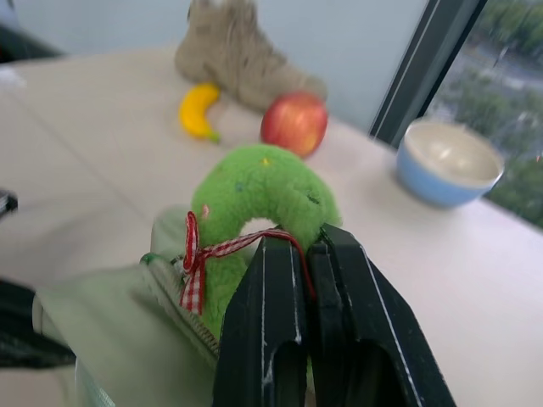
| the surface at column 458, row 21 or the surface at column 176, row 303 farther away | the surface at column 458, row 21 |
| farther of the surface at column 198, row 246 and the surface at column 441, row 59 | the surface at column 441, row 59 |
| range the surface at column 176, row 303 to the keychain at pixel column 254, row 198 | 4.4cm |
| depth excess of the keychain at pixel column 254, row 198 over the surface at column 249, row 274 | 3.3cm |
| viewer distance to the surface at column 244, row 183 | 10.3cm |
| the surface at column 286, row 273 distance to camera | 6.9cm |
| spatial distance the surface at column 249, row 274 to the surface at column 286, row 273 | 0.8cm |
